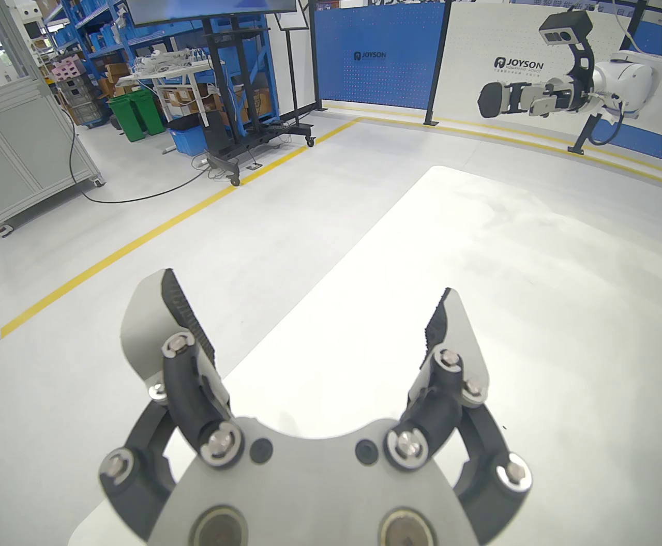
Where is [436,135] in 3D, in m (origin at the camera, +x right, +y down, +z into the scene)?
(1.264, -1.496, 2.549)

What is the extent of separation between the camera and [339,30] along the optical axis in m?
2.74

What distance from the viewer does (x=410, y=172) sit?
202.1cm

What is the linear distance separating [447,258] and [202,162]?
2.56m

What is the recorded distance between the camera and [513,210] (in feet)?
1.81

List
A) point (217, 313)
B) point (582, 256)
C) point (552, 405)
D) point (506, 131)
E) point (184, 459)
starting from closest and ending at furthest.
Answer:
point (184, 459), point (552, 405), point (582, 256), point (217, 313), point (506, 131)

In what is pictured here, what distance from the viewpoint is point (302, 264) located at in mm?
1349

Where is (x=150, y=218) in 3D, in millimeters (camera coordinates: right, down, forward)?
(-1216, -431, 1774)

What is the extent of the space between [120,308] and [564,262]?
1.64 metres

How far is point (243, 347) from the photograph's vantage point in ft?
3.37

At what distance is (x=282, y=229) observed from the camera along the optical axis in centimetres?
157.3

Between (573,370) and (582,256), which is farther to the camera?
(582,256)

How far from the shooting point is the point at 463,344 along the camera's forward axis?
8.9 centimetres

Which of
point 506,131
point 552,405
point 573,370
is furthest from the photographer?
point 506,131

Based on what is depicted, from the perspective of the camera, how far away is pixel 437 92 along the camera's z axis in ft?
8.54

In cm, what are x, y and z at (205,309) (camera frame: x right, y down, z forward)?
(-53.1, 15.6, 117.0)

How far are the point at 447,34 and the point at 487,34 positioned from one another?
37.9 cm

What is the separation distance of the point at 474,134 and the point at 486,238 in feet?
9.25

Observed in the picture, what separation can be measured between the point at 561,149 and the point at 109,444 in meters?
3.78

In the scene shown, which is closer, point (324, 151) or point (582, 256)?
point (582, 256)

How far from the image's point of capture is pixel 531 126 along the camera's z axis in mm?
2281

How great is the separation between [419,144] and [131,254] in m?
2.63

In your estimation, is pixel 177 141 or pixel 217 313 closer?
pixel 217 313
